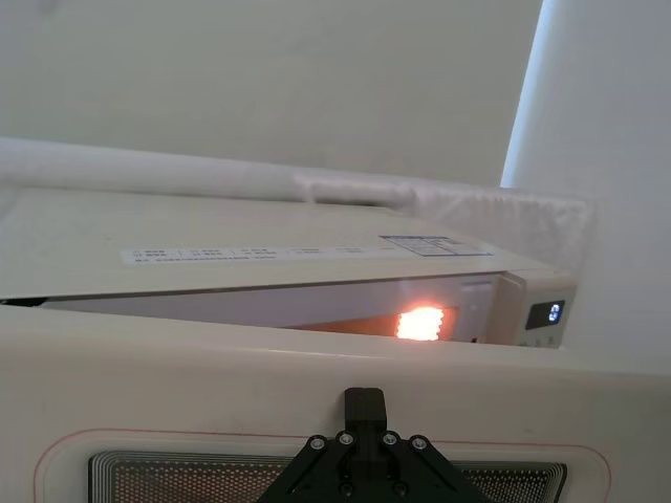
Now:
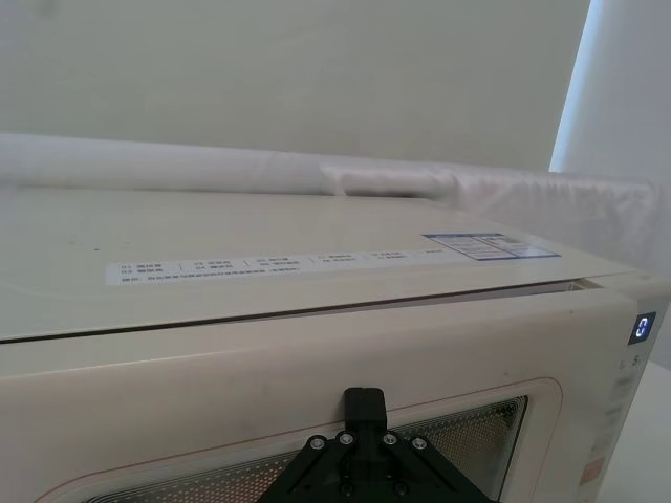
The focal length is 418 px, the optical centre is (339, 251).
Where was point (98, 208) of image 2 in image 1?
[97, 206]
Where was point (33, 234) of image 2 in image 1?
[50, 225]
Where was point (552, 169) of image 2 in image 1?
[502, 184]
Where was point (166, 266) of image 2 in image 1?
[168, 252]
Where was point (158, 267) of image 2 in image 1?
[162, 253]
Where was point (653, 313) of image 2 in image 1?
[562, 301]
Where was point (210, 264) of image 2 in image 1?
[203, 252]
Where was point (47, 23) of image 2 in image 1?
[46, 40]
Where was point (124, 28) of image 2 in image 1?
[116, 47]
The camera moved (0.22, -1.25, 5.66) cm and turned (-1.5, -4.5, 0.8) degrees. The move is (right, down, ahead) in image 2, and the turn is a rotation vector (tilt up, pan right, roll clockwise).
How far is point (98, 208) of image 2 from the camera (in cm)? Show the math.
Same point in image 1: (97, 206)
Lens distortion: small
With the camera's turn undone = (97, 206) rotated by (1.5, 4.5, -0.8) degrees = (138, 200)
Parallax in x = 138 - 98 = 40 px
Pixels from centre = 138 - 339 = -201 px
Depth = (focal length · move right - pixels from centre · move ahead) / parallax = (418 · 0.22 - (-201) · 5.66) / 40 = (91.96 - (-1137.66)) / 40 = 1229.62 / 40 = 30.7 cm
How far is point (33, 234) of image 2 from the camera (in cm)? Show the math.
Same point in image 1: (50, 225)
Lens distortion: small
With the camera's turn undone = (50, 225) rotated by (1.5, 4.5, -0.8) degrees = (95, 219)
Parallax in x = 95 - 33 = 62 px
Pixels from centre = 95 - 339 = -244 px
Depth = (focal length · move right - pixels from centre · move ahead) / parallax = (418 · 0.22 - (-244) · 5.66) / 62 = (91.96 - (-1381.04)) / 62 = 1473 / 62 = 23.8 cm
